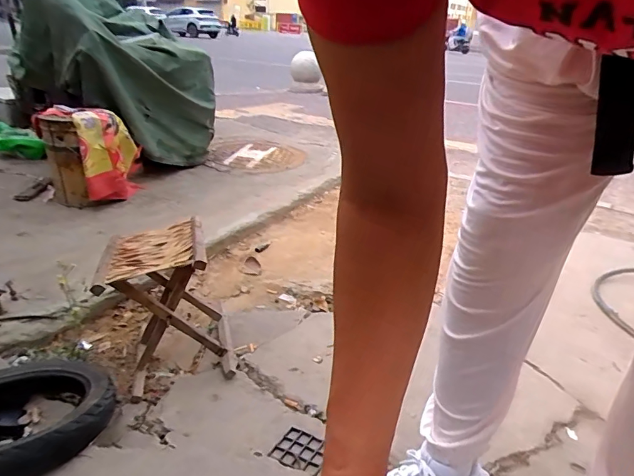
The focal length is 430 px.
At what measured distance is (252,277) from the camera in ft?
4.69

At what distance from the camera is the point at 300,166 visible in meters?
2.42

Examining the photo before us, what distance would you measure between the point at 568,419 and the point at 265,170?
6.261 feet

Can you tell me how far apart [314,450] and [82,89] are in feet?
5.95

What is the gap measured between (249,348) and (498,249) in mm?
759

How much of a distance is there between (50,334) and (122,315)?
0.18 meters

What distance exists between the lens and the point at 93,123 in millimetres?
1604

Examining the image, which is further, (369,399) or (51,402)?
(51,402)

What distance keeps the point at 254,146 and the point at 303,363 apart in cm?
195.4

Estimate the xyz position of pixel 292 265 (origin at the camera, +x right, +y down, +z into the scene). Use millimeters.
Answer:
(-86, 97, 1482)

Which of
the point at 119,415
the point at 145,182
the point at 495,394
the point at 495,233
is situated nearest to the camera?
the point at 495,233

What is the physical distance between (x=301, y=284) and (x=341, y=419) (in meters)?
1.06

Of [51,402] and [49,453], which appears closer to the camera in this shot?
[49,453]

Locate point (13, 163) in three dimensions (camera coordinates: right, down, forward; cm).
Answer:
(-112.5, -27.5, 157.7)

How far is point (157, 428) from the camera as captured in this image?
0.83 metres

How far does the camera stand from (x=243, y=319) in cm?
118.6

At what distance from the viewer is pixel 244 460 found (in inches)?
29.54

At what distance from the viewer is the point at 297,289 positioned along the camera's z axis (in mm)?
1370

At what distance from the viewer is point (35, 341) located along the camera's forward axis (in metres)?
1.02

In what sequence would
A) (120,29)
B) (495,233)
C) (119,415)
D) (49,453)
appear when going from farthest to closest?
(120,29)
(119,415)
(49,453)
(495,233)

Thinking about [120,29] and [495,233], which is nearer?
[495,233]

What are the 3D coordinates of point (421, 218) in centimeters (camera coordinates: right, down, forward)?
(8.3, -1.6, 33.7)

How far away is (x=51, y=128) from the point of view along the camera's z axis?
1.47 m
